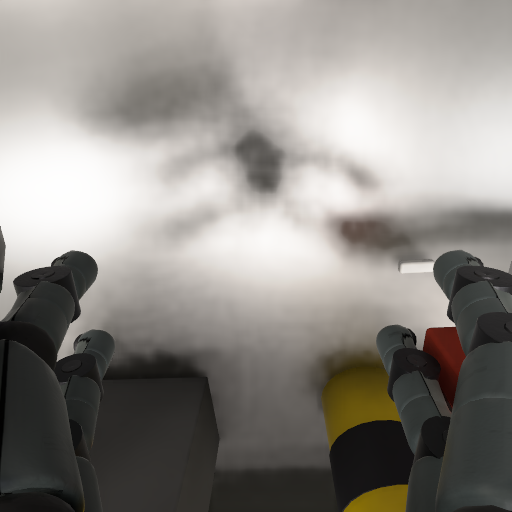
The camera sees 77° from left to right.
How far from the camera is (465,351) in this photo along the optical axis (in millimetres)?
82

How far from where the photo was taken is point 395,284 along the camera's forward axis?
0.228 metres

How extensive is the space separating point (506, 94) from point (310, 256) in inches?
5.55

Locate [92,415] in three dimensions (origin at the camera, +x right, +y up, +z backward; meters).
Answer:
(-0.053, -0.052, -0.104)

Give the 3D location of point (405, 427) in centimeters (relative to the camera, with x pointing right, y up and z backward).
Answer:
(4.7, -5.4, -10.1)

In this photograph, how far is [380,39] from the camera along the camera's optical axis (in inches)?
6.62

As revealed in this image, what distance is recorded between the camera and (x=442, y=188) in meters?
0.199

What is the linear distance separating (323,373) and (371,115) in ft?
0.643

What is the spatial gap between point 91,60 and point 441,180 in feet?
0.705

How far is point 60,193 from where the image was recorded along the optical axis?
21.1 centimetres

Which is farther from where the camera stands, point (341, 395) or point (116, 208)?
point (341, 395)

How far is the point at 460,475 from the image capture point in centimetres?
4.4

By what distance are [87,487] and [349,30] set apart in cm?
21.5

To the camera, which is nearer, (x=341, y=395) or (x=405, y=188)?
(x=405, y=188)

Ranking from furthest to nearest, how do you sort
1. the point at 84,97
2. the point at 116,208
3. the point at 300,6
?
1. the point at 116,208
2. the point at 84,97
3. the point at 300,6

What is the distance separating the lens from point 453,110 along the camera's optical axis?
18.0 centimetres

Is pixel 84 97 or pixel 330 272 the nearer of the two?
pixel 84 97

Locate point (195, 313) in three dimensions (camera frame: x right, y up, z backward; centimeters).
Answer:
(-4.6, -4.4, -24.7)

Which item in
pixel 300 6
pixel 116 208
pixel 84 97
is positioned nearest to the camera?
pixel 300 6

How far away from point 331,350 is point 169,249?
14.8 cm

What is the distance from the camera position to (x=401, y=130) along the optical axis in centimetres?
18.6

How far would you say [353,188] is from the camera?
0.660ft

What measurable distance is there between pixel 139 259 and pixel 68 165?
0.074 metres
